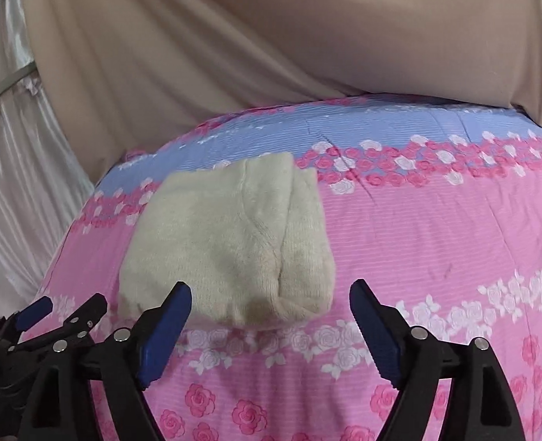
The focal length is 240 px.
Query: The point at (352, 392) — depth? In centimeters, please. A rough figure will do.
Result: 19
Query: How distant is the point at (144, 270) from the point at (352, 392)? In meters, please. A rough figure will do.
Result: 0.28
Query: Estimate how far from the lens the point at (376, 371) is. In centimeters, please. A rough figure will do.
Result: 20
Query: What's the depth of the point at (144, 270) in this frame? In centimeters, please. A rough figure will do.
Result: 27
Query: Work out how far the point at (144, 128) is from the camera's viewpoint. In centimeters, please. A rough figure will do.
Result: 60
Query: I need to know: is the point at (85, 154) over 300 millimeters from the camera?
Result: yes
